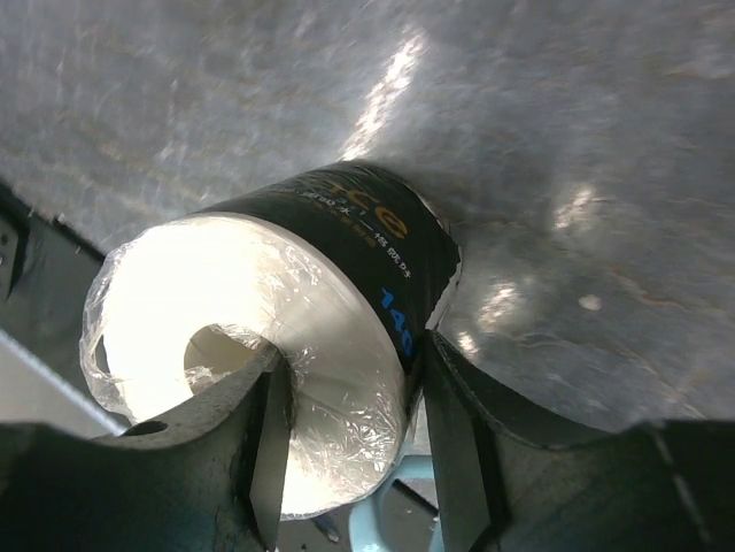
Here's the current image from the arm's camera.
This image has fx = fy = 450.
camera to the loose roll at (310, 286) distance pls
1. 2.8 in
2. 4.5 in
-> 2
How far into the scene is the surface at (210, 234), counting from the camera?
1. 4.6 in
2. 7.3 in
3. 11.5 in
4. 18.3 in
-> 1
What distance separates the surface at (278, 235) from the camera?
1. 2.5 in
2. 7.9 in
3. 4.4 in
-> 3
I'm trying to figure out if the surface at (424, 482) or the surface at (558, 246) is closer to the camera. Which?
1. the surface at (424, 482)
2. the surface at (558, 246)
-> 2
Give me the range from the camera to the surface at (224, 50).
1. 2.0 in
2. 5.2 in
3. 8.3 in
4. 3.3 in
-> 3
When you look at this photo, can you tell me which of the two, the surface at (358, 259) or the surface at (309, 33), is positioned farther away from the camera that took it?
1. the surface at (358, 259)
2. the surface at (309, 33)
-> 2
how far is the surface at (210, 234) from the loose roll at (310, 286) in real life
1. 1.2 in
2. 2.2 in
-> 1
